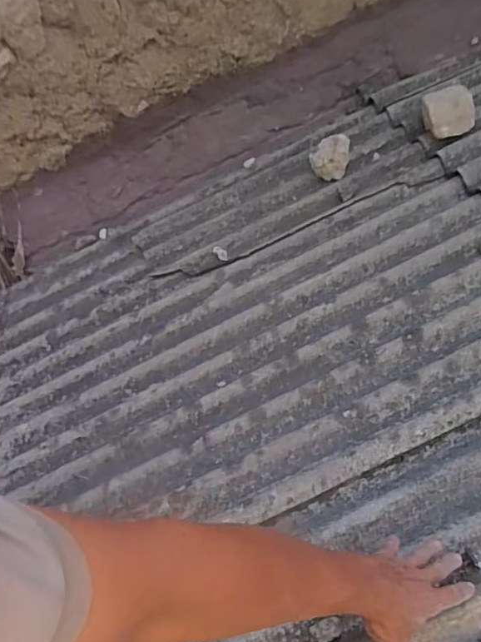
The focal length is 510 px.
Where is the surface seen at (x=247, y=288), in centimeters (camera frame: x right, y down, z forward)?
(1.8, -5.9, 103.8)

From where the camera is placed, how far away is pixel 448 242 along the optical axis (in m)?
0.920

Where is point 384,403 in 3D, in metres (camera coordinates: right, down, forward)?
(0.219, 0.126, 0.741)

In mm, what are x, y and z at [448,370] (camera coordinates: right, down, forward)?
(314, 76, 737)

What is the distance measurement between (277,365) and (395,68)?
0.958 m

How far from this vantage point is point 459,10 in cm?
144.5

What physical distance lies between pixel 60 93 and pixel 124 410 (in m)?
0.788

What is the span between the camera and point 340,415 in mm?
745

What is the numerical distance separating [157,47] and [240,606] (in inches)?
51.46

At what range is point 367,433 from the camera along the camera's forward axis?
726mm

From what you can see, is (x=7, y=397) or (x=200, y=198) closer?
(x=7, y=397)

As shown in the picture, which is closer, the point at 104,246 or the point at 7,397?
the point at 7,397

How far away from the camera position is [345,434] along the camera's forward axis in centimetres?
73.4

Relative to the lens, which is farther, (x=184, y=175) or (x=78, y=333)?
(x=184, y=175)

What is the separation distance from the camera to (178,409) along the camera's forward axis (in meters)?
0.900

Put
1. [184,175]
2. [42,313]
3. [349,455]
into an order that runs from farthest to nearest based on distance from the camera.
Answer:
[184,175], [42,313], [349,455]

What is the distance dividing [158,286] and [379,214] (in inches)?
19.33

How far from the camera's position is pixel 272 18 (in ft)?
4.398

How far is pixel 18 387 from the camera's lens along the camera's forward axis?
3.651ft

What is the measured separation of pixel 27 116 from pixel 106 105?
0.179 meters

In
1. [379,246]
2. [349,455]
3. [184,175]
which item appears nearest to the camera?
[349,455]

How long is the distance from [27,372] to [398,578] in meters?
0.904

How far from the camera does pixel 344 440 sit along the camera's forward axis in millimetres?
732
